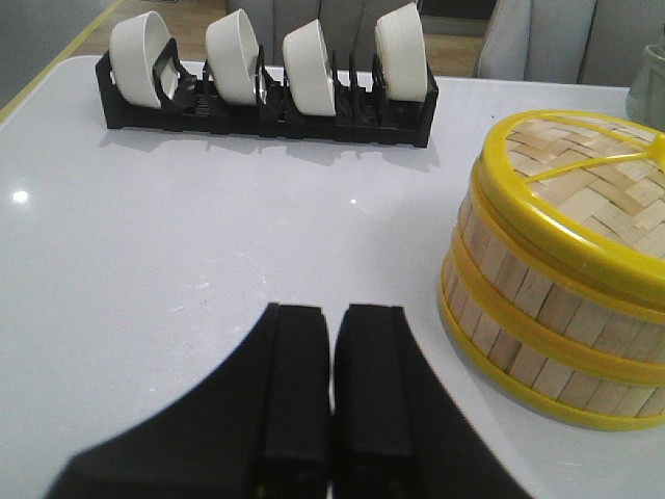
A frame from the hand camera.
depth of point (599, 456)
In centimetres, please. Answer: 35.5
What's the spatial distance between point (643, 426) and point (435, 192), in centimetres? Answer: 30.4
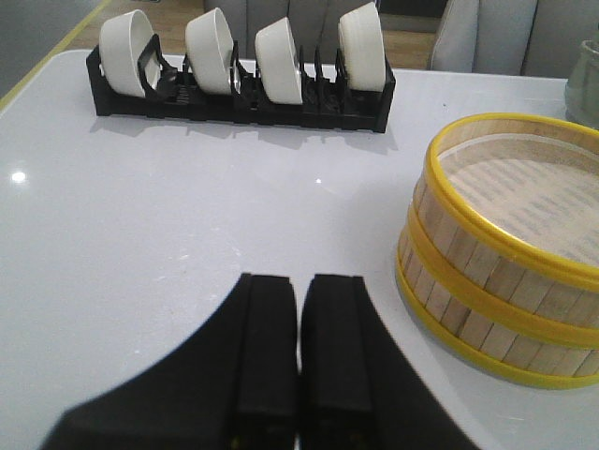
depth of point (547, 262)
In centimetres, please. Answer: 29.8
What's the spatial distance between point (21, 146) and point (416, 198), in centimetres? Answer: 47.5
